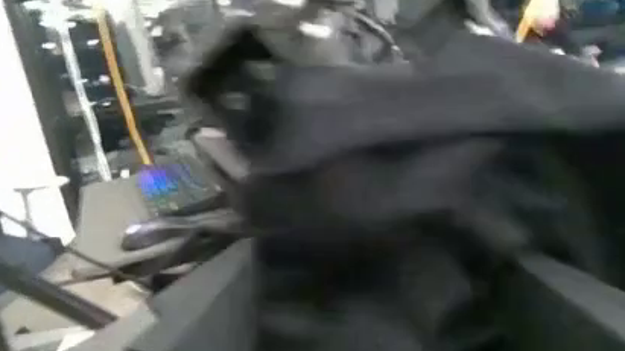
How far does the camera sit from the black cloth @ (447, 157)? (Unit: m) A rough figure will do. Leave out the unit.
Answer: 0.10
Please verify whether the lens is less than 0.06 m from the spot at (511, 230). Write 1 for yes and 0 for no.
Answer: 0
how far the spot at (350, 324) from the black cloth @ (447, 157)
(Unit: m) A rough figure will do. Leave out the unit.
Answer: 0.04
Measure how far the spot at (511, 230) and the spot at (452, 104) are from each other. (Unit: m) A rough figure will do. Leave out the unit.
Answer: 0.03
